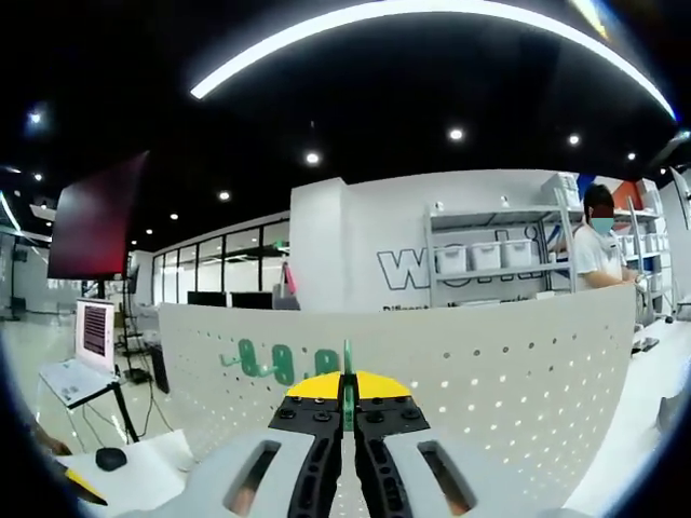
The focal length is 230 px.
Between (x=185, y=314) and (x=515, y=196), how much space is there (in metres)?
3.131

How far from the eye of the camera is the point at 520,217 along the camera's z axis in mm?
1857

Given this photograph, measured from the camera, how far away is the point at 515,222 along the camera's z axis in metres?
2.052

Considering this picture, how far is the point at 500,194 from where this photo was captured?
2.256 metres

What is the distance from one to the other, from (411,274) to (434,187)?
1120mm

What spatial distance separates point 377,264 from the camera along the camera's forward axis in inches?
105.46

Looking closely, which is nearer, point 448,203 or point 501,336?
point 501,336

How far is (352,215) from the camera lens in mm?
2860

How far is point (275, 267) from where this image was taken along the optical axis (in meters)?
3.688

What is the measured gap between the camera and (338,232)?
2.611 m

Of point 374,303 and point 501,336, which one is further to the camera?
point 374,303

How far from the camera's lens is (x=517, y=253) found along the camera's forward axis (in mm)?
1638

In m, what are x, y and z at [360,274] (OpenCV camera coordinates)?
(0.128, 0.088, 2.734)

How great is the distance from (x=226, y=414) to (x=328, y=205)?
2635 millimetres

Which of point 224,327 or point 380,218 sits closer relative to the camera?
point 224,327

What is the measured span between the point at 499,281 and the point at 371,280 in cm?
149.9

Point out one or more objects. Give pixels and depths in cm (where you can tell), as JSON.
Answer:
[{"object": "person", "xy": [599, 248]}, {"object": "laptop", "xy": [92, 335]}, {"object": "mounting plate", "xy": [486, 367], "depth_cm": 15.0}, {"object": "thin green hook", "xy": [348, 372]}, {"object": "mouse", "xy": [111, 458]}, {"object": "green hooks", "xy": [283, 364], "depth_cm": 21.2}]

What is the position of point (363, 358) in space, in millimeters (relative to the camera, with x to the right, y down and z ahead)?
(12, 79, 185)
